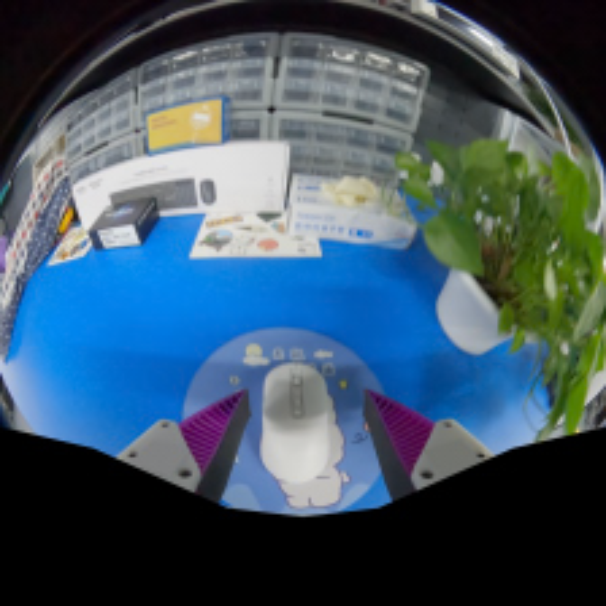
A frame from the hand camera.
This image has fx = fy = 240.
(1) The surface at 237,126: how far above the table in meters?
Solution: 0.166 m
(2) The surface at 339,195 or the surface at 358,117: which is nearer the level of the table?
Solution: The surface at 339,195
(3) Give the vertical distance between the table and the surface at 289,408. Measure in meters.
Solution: 0.037 m
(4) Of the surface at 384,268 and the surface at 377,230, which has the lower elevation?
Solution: The surface at 384,268
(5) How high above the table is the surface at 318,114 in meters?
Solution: 0.195 m
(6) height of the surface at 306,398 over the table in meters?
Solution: 0.036 m
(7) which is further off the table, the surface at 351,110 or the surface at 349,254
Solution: The surface at 351,110
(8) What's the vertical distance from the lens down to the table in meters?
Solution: 0.241 m
